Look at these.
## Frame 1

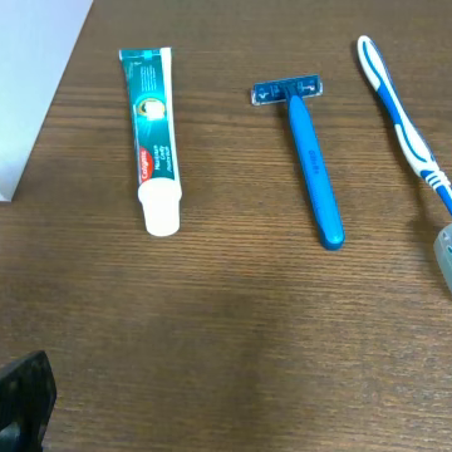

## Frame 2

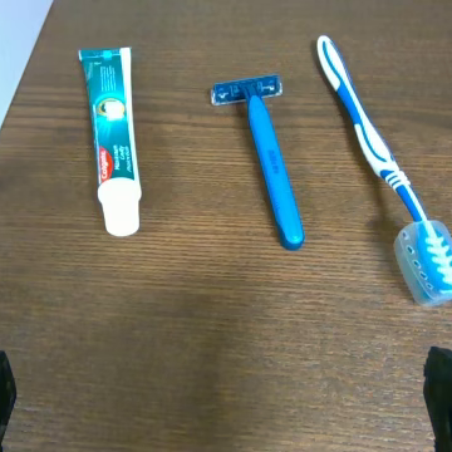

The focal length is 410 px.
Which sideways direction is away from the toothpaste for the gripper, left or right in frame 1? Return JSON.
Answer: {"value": "right"}
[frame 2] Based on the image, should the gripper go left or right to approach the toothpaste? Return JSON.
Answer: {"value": "left"}
